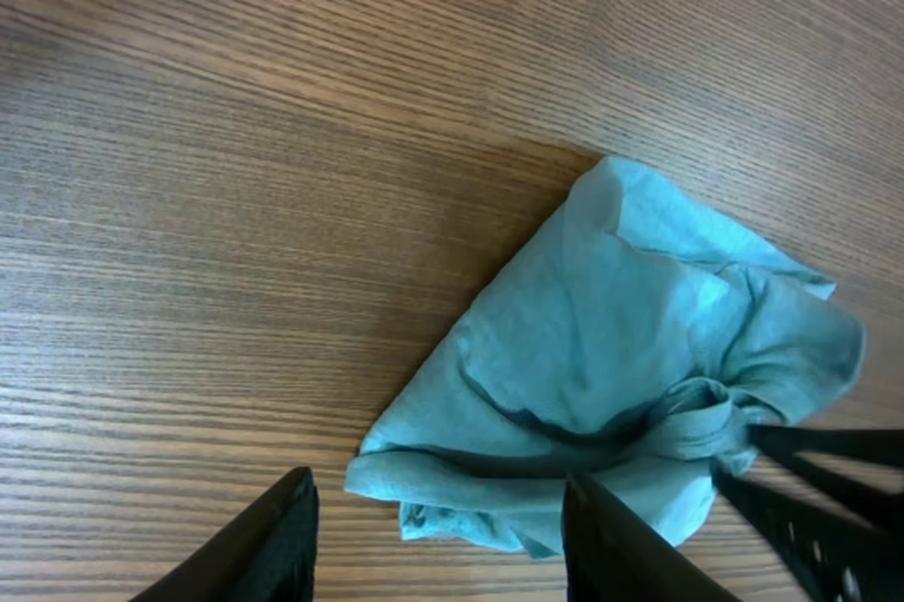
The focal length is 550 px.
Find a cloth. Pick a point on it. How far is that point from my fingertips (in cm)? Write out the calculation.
Where the fingertips would meet: at (439, 495), depth ≈ 9.5 cm
Cloth: at (650, 335), depth ≈ 21.7 cm
Ahead = object depth - fingertip depth = 21.7 - 9.5 = 12.2 cm
Right of the fingertips ≈ 8.3 cm
Down from the fingertips ≈ -2.1 cm
Straight-line distance = √(ahead² + right² + down²) = √(12.2² + 8.3² + (-2.1)²) = 14.9 cm
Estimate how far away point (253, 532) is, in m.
0.069
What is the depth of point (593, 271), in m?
0.208
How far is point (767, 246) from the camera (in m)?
0.282
